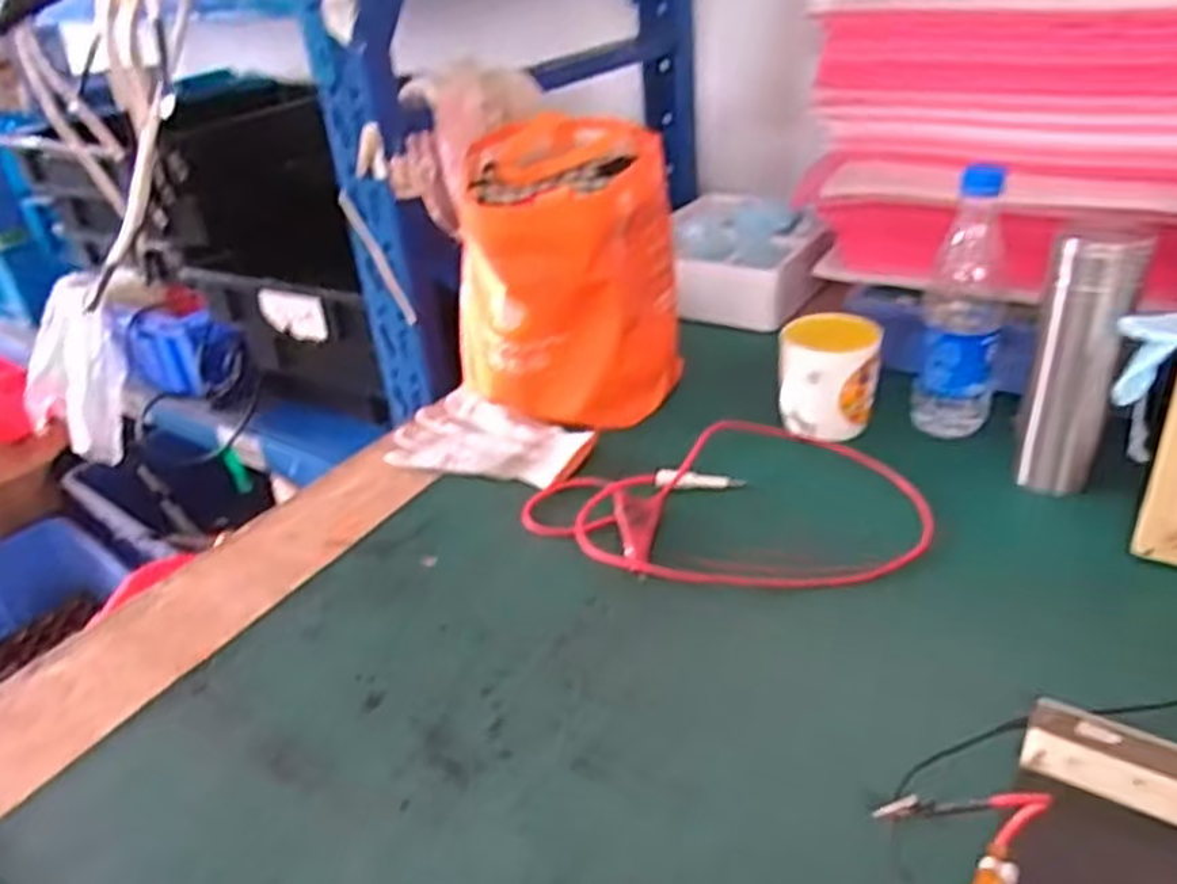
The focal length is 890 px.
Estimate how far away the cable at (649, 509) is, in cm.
72.0
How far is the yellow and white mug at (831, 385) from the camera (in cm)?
78.4
